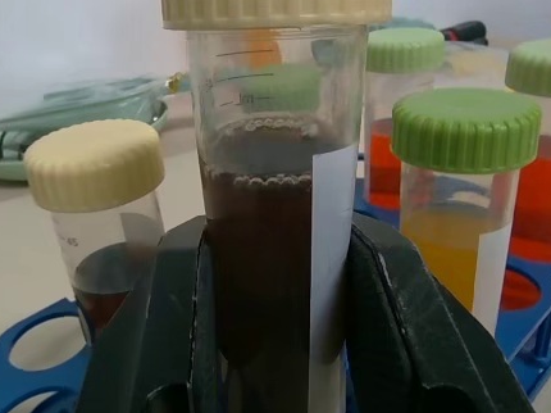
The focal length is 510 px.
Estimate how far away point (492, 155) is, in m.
0.12
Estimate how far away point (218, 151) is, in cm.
7.6
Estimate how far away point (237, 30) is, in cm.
6.8
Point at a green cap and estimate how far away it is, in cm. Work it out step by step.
Pixel: (449, 130)
Endpoints: (392, 131), (538, 131)
Span in the image = 538 - 392 = 146 px
Actual span ≈ 3.4 cm
Depth = focal length * actual span / span in the image = 510 * 3.4 / 146 = 11.9 cm
